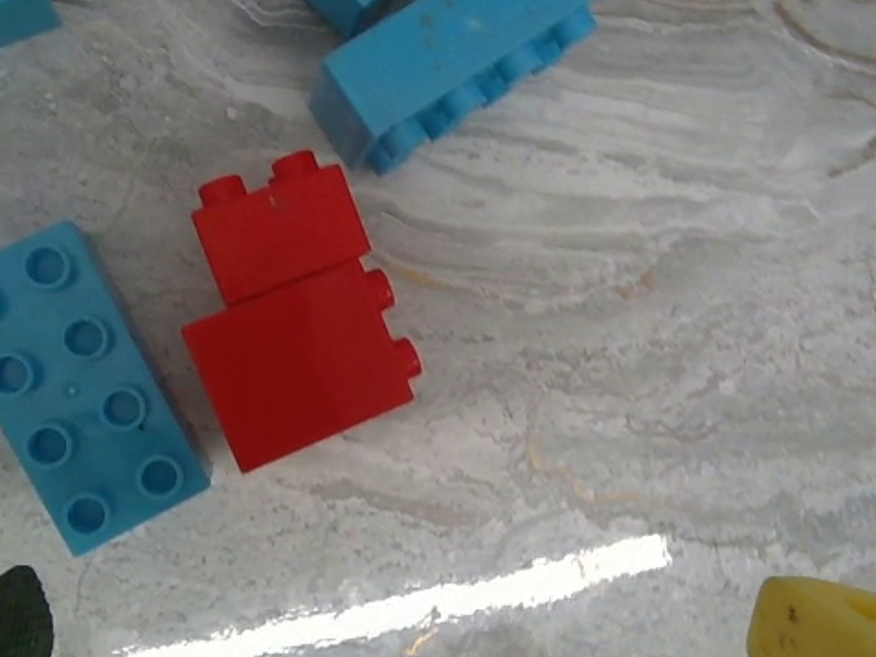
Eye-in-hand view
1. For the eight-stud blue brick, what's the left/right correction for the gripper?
left 66 millimetres
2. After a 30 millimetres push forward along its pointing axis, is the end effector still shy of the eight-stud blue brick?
yes
